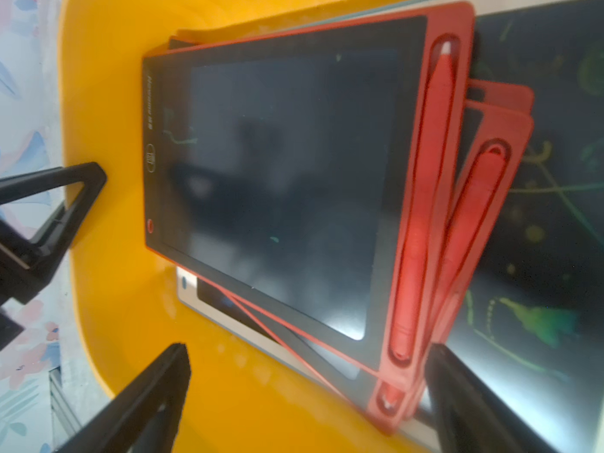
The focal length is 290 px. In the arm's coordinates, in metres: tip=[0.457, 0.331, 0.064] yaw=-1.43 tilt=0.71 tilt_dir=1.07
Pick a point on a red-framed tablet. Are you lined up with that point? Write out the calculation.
Red-framed tablet: at (301, 132)
Going straight down, the gripper lands at: (367, 312)
Error right in the picture ≈ -0.035 m
Error up in the picture ≈ 0.076 m
Picture right, in the arm's axes = (cos(yaw), sin(yaw)) = (cos(-1.43), sin(-1.43)) = (0.140, -0.990)
Picture up, in the arm's axes = (-sin(yaw), cos(yaw)) = (0.990, 0.140)
Move = error right × picture right + error up × picture up = -0.035 × (0.140, -0.990) + 0.076 × (0.990, 0.140) = (0.070, 0.045) m
Goal = tip + move = (0.457, 0.331) + (0.070, 0.045) = (0.527, 0.376) m
Length of the move = √(0.070² + 0.045²) = 0.083 m
Lined up (within 0.02 m)? 0.083 ≥ 0.02, so no
